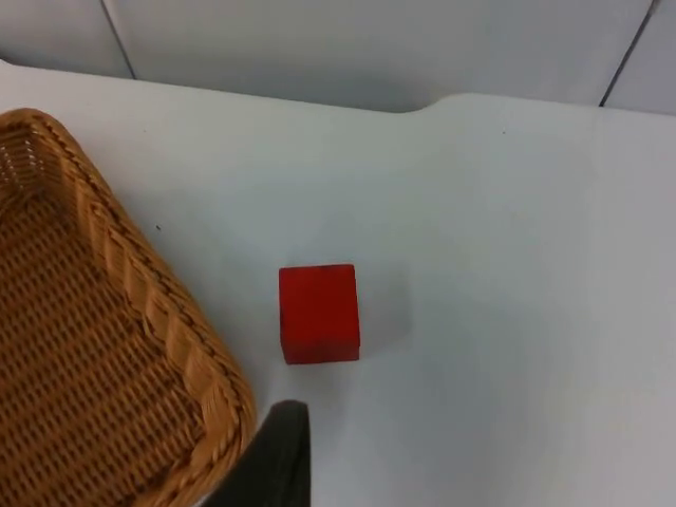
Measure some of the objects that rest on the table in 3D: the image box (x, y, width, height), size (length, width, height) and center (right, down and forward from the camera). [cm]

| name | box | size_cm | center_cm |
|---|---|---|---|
| red cube | [279, 264, 81, 100] | [5.2, 4.6, 4.9] | [-1.1, 4.2, 41.0] |

